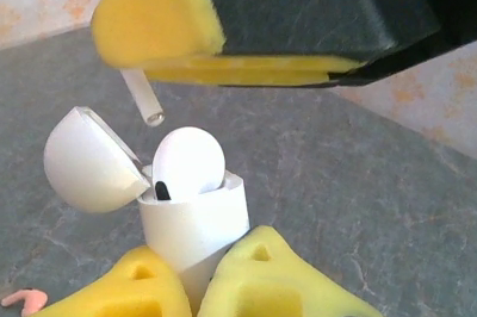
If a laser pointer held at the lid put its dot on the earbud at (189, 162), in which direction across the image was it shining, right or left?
Right.
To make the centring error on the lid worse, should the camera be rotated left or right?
Right.
